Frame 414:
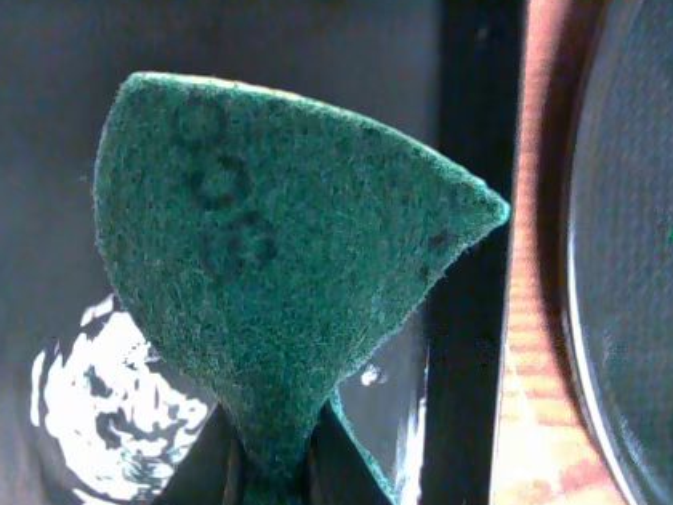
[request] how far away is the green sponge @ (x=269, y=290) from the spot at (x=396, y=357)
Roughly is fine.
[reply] 111 millimetres
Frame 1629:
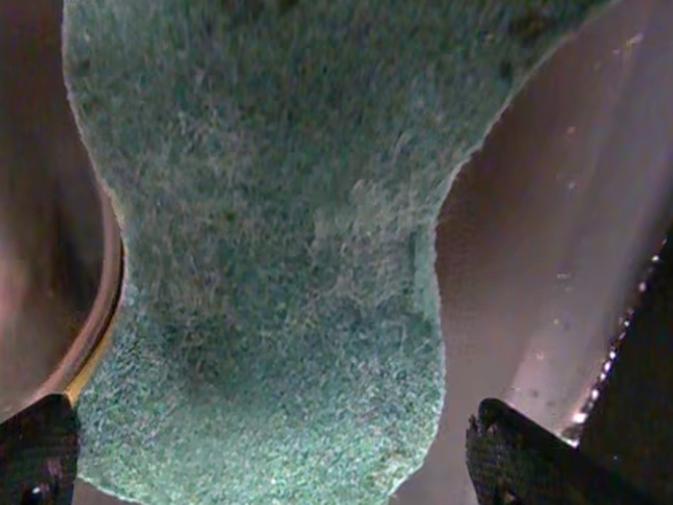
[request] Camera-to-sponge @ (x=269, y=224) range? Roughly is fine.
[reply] 78 millimetres
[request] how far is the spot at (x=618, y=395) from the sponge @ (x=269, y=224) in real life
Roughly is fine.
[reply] 97 millimetres
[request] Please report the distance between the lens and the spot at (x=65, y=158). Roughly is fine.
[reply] 94 millimetres
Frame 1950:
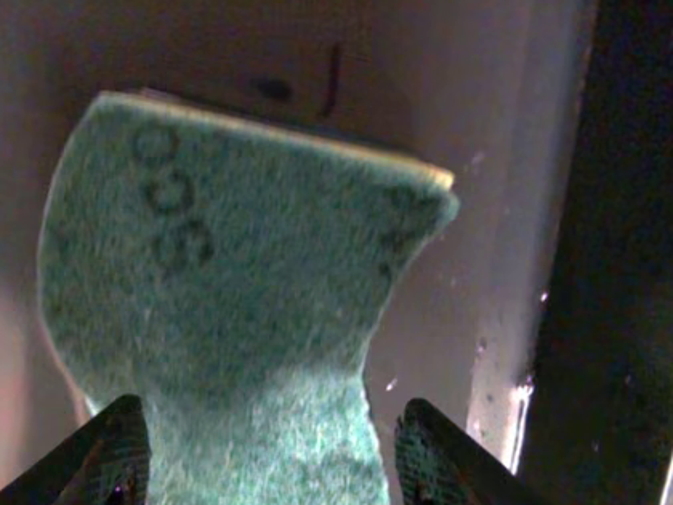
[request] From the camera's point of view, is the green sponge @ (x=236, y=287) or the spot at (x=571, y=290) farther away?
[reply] the spot at (x=571, y=290)
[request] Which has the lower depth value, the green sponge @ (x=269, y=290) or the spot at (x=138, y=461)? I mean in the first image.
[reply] the green sponge @ (x=269, y=290)
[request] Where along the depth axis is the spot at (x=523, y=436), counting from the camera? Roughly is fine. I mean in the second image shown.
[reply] 81 millimetres
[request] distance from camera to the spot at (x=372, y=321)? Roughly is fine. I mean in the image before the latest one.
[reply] 91 millimetres
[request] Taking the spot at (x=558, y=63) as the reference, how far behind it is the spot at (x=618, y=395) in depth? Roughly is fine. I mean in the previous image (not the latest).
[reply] 22 millimetres
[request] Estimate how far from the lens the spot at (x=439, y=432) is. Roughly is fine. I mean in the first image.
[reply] 173 millimetres
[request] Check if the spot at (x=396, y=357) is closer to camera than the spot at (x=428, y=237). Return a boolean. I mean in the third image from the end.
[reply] false
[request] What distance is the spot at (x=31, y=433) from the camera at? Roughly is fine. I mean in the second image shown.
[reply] 74 millimetres
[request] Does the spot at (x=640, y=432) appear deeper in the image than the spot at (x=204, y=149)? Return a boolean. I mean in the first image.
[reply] true
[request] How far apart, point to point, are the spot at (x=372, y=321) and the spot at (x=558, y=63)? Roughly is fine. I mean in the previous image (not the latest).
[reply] 63 millimetres
